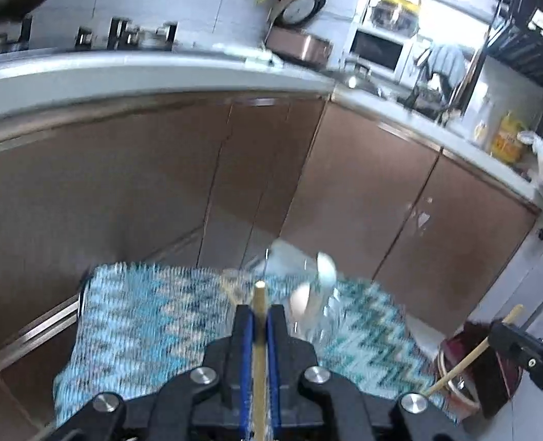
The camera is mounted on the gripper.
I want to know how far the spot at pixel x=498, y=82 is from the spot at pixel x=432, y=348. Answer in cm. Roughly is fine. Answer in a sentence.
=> The direct distance between the spot at pixel x=498, y=82 and the spot at pixel x=432, y=348 works out to 128 cm.
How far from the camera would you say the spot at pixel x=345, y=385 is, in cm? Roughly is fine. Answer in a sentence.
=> Relative to the camera, the spot at pixel x=345, y=385 sits at a depth of 7 cm.
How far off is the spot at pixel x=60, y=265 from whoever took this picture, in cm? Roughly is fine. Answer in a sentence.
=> The distance from the camera to the spot at pixel x=60, y=265 comes out to 39 cm.
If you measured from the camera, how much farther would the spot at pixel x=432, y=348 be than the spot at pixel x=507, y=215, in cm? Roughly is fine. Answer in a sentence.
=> The range offset of the spot at pixel x=432, y=348 beyond the spot at pixel x=507, y=215 is 20 cm.
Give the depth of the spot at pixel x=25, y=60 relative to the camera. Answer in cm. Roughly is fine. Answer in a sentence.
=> The camera is separated from the spot at pixel x=25, y=60 by 25 cm.
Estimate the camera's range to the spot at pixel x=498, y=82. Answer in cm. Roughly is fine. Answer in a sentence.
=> The distance from the camera to the spot at pixel x=498, y=82 comes out to 114 cm.
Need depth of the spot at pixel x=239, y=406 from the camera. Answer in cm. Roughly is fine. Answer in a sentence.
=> Along the camera's viewing axis, the spot at pixel x=239, y=406 is 7 cm out.
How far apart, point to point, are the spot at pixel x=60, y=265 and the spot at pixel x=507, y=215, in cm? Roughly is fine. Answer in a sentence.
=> The spot at pixel x=60, y=265 and the spot at pixel x=507, y=215 are 126 cm apart.
